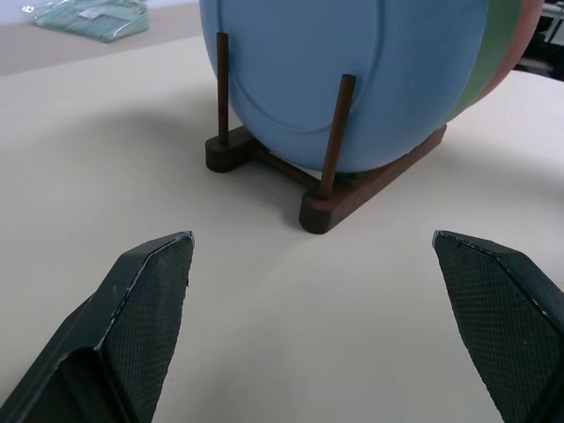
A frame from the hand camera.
### How far away does the spot at (351, 147) sit from the point where this was shot? [cm]
20.3

### Along the camera's viewing axis, how much farther is the spot at (75, 26) than the spot at (382, 28)? [cm]
32.5

### What distance is the spot at (144, 315) from the camera at? [cm]
6.9

### For the log: distance between the spot at (382, 28) and the spot at (75, 26)? [cm]
50.0

### What's the z-distance of the spot at (307, 129) from the camera? [cm]
21.0

### Find out if the spot at (293, 41) is farther than 40 cm from the camera
Write 1 for yes and 0 for no.
0

### What's the depth of the spot at (129, 18) in this frame? [cm]
51.1

